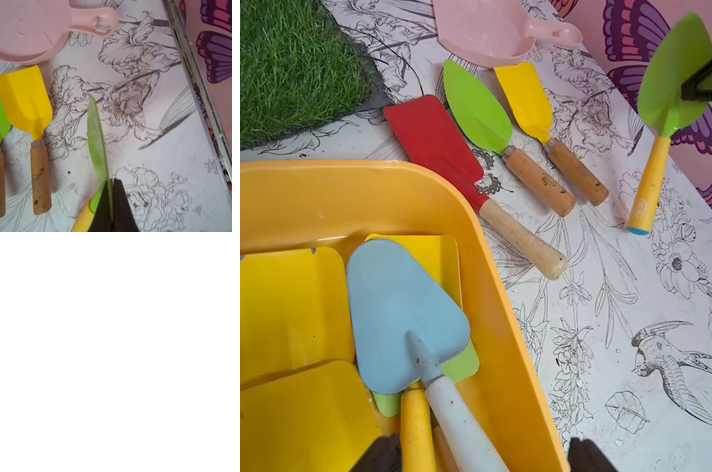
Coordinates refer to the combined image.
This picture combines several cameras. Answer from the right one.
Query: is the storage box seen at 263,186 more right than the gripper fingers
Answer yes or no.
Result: no
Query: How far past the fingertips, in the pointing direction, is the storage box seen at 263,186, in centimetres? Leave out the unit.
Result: 11.3
